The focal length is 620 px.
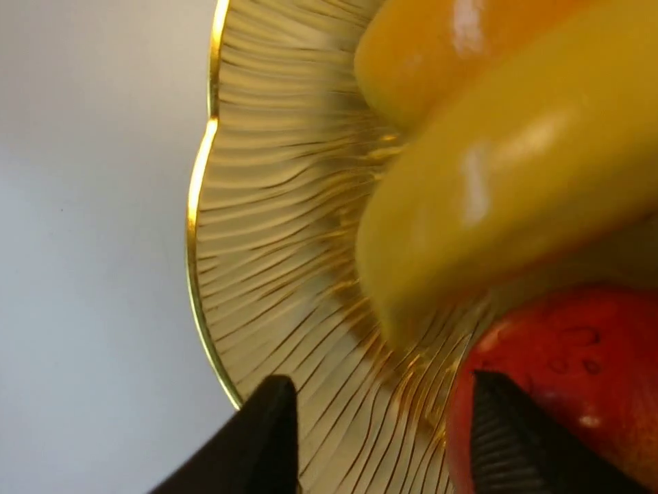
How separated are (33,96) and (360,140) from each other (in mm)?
123

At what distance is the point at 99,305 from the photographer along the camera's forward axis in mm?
230

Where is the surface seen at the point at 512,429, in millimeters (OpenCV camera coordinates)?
(27, 27, 89)

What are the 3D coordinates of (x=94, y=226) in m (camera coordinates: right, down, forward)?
(-0.084, -0.007, 0.229)

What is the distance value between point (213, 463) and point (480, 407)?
4.5 cm

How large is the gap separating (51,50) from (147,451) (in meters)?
0.148

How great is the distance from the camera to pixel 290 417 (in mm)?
108

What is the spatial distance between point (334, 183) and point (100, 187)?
8.8 centimetres

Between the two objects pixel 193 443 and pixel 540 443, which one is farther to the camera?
pixel 193 443

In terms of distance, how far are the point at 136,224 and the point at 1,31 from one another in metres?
0.087

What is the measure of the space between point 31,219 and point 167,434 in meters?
0.093

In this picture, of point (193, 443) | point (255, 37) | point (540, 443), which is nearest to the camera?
point (540, 443)

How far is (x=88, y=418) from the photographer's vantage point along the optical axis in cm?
23.2

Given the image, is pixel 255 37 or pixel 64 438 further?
pixel 64 438

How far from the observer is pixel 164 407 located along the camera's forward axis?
225mm

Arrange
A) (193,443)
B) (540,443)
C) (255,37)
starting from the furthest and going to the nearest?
(193,443) → (255,37) → (540,443)

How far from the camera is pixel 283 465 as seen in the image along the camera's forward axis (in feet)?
0.334

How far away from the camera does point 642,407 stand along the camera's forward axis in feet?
0.358

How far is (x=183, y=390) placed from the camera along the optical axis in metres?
0.223

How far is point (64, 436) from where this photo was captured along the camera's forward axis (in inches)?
9.21

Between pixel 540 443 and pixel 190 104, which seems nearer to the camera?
pixel 540 443

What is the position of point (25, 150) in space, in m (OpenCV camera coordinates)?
(-0.110, -0.035, 0.234)

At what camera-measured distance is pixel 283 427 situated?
0.102 meters
